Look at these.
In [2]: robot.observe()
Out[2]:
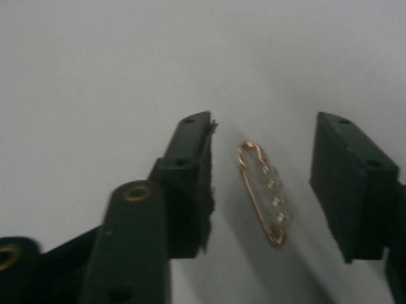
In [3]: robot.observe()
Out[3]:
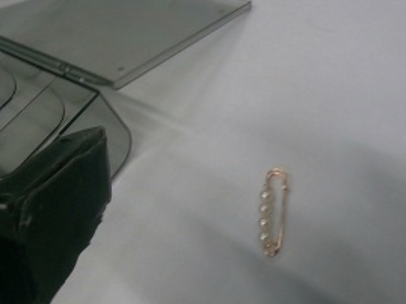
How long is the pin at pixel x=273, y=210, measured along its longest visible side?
about 0.038 metres
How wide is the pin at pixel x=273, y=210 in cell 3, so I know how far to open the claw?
about 0.012 metres
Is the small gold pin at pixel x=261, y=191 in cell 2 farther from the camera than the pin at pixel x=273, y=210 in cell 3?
no
